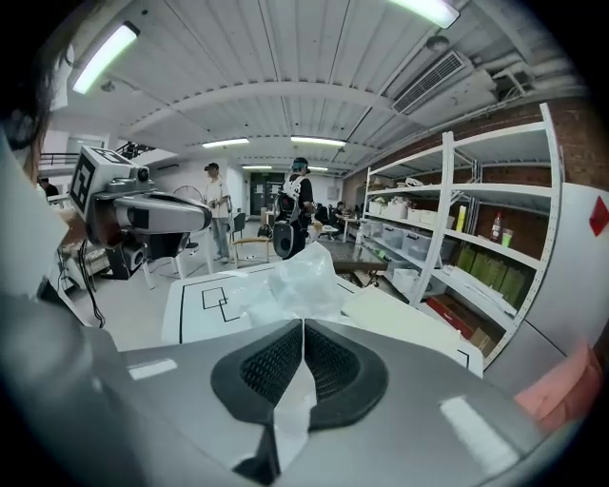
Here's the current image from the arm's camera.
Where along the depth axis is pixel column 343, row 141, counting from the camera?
Approx. 2.78 m.
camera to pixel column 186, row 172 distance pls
Approx. 4.24 m.
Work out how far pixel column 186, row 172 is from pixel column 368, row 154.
Approx. 6.60 m.
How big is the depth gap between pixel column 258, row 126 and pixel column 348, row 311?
Approx. 2.50 m.
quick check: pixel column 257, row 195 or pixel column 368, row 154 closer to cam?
Pixel column 368, row 154.
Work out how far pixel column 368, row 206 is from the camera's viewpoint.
Approx. 3.06 m.
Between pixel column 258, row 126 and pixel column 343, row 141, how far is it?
Approx. 2.07 m.
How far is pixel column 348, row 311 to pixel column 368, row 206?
Approx. 3.26 m.
